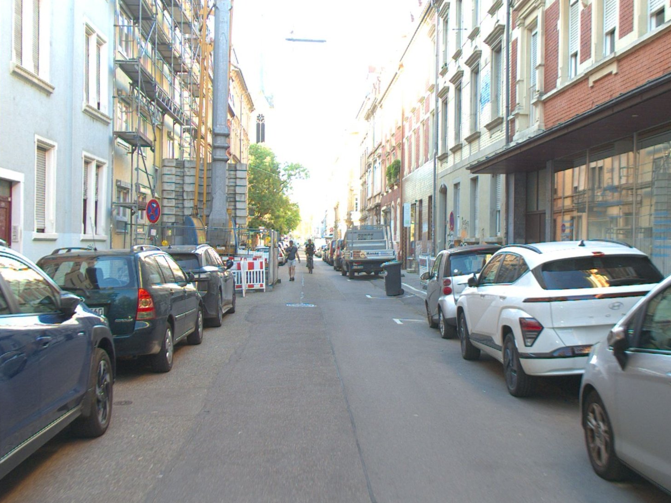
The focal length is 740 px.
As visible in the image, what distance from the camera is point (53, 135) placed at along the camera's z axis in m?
17.8

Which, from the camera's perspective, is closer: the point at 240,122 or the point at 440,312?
the point at 440,312

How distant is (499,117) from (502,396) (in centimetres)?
1585

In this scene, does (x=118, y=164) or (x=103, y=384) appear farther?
(x=118, y=164)

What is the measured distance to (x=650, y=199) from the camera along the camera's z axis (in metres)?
12.9

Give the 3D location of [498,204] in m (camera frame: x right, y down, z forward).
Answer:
(5.26, -1.44, 23.74)

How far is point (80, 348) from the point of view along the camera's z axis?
5450 millimetres

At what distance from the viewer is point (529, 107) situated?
2011 cm

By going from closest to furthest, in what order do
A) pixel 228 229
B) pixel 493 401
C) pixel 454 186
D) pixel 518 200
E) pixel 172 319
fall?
pixel 493 401, pixel 172 319, pixel 518 200, pixel 228 229, pixel 454 186

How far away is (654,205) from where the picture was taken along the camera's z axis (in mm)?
13577

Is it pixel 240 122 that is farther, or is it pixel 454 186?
pixel 240 122

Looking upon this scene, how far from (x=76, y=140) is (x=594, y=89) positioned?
41.4ft

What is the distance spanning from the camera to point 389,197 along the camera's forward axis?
52999mm

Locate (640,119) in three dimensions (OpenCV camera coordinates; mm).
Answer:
(5126, -2113, 12289)

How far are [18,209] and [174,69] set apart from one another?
516 inches

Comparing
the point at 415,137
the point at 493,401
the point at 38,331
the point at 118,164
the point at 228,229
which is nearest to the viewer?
the point at 38,331

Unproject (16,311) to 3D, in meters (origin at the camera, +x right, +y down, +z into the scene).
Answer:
(-1.89, 0.34, 4.46)

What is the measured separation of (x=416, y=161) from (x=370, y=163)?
24045mm

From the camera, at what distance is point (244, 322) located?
14.5 m

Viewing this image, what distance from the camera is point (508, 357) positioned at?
8418mm

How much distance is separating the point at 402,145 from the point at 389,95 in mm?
8374

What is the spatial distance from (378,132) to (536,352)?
54.9 meters

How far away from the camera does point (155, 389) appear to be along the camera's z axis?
26.1 feet
